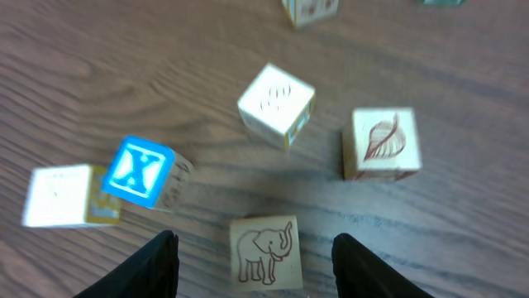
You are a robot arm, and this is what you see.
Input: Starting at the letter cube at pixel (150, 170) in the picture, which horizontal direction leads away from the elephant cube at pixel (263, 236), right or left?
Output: left
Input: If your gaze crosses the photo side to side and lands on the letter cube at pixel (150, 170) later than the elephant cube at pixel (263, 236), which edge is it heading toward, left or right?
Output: left
